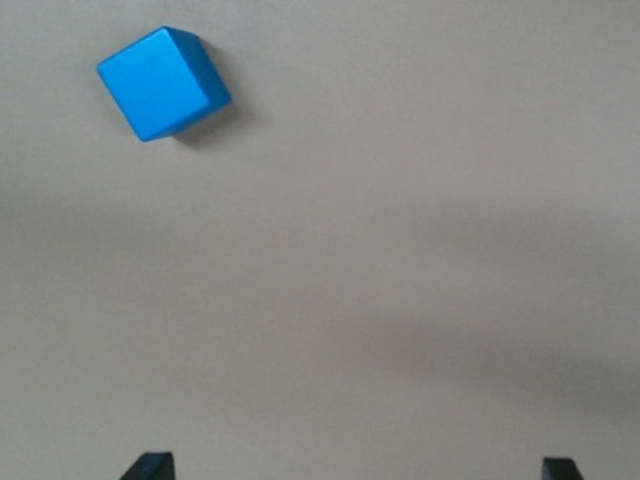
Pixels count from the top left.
How wide does the blue block at <164, 81> measure? (in cm) Answer: 6cm
Guess how far the blue block at <164, 81> is from the lens. (in cm) Answer: 36cm
